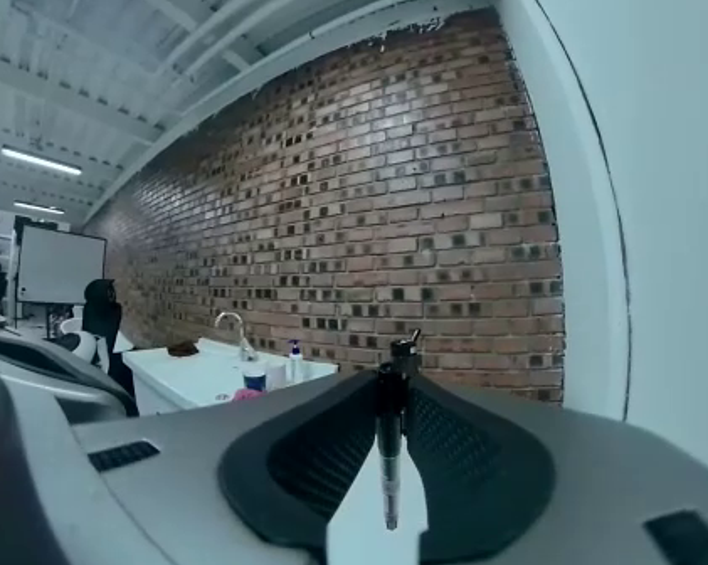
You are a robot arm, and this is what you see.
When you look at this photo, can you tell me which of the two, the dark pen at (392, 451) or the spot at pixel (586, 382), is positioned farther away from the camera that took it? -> the spot at pixel (586, 382)
